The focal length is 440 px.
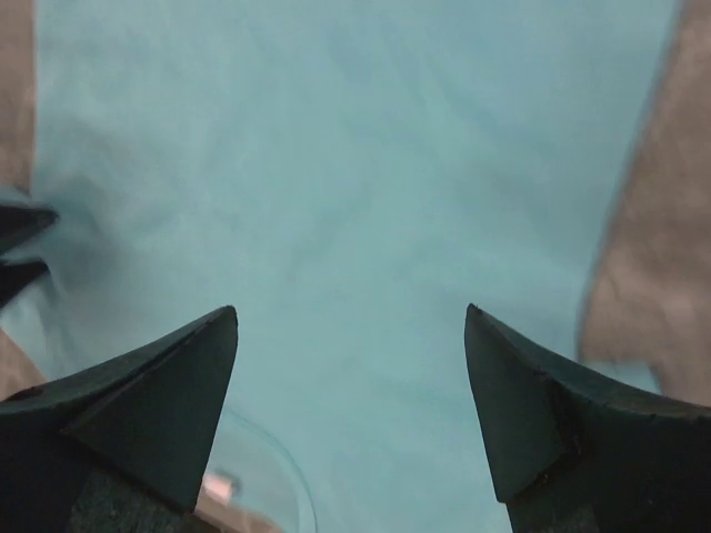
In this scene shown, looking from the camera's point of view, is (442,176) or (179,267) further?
(179,267)

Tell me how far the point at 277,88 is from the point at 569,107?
0.18 m

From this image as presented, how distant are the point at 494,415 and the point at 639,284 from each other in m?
0.17

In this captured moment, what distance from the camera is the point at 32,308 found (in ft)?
1.40

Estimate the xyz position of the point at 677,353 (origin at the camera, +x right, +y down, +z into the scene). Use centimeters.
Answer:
(17.1, 4.9, 23.6)

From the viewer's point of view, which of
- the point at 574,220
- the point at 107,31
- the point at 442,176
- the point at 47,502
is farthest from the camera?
the point at 107,31

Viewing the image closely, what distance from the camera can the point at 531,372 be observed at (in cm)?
8.8

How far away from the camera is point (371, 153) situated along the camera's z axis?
276 millimetres

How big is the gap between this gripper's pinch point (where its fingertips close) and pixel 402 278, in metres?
0.14

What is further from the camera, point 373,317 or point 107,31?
point 107,31

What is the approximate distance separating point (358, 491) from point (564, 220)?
0.799 ft

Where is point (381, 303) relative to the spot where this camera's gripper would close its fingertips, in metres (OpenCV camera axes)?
(0.017, 0.008, 0.143)

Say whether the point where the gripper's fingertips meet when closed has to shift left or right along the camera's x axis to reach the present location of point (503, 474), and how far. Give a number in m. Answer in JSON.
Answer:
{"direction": "right", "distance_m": 0.039}

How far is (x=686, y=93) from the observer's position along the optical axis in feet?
0.70

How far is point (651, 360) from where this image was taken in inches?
9.48

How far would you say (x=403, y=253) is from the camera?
28.0cm

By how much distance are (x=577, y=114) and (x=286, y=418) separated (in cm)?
28.7

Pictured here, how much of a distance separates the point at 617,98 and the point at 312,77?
0.18 metres

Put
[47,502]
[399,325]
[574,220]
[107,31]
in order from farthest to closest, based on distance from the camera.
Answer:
[107,31], [399,325], [574,220], [47,502]

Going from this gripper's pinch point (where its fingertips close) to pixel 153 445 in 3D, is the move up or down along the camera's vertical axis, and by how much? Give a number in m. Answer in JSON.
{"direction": "down", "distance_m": 0.020}

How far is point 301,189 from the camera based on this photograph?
298 millimetres

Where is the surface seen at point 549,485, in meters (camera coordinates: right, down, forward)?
(0.034, 0.041, 0.079)

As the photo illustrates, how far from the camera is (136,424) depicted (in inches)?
3.31

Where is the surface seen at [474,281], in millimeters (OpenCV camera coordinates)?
(68, 10, 268)

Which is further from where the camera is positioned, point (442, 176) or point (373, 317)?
point (373, 317)

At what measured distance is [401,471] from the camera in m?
0.31

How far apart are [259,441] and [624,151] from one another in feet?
1.07
